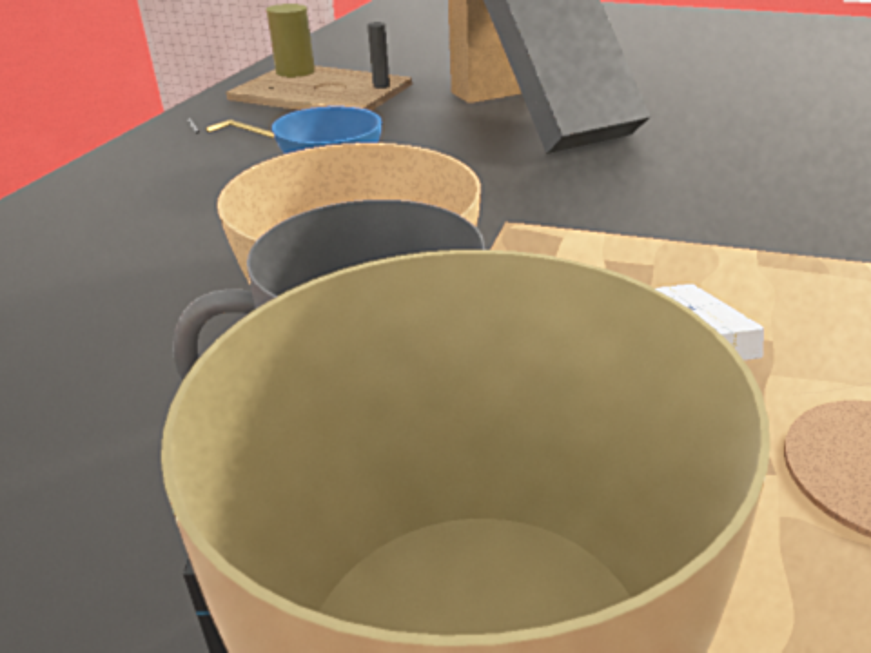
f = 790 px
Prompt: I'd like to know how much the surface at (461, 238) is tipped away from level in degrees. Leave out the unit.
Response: 90

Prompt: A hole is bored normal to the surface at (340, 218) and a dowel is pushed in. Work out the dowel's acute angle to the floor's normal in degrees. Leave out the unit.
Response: 90

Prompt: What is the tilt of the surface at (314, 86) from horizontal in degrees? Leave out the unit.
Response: 4

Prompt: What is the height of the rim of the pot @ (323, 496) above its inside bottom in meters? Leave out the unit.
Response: 0.12

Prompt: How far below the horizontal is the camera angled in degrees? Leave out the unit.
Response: 34

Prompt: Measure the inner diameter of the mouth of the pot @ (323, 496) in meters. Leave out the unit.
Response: 0.16

